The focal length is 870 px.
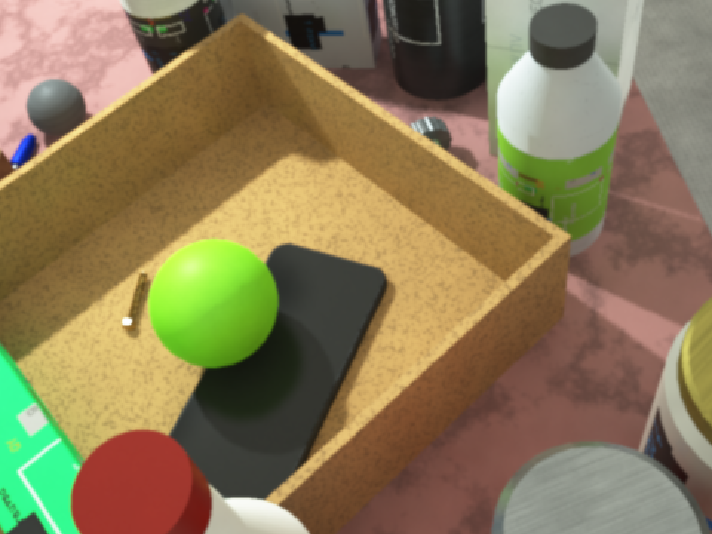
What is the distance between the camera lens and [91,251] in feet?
1.791

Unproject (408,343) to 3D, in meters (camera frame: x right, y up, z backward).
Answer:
(0.029, -0.042, -0.476)

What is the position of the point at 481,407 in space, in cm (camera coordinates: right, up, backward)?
(6.5, -7.3, -45.3)

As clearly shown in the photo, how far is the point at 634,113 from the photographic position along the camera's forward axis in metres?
0.548

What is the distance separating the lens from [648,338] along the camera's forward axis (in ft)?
1.512

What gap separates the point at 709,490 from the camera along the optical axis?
1.045 ft

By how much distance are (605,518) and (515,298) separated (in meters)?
0.129

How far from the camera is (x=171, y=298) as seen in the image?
1.410 ft

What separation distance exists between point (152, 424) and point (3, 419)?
0.249ft

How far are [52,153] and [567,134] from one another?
0.288 meters

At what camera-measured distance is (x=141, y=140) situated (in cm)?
53.9

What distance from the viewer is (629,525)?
0.302 m

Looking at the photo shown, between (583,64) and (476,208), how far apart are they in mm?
93

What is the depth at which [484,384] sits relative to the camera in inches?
17.74

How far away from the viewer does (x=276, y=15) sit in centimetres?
57.8

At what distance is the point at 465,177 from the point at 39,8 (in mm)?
439

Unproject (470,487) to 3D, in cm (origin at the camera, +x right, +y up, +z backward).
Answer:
(5.6, -10.8, -43.0)
